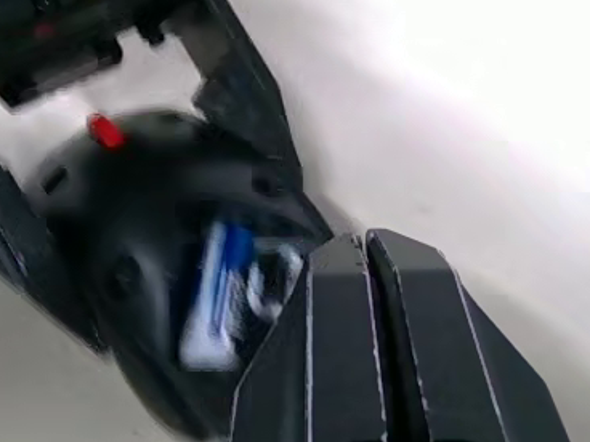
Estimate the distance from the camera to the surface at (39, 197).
16.8 cm

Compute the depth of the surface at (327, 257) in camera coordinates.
8.4 cm

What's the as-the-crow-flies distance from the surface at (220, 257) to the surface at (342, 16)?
14.9 cm

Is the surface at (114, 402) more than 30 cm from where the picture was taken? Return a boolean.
false

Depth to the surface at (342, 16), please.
25.5 cm

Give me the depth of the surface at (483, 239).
17.5 cm

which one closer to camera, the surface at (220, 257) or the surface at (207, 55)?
the surface at (220, 257)

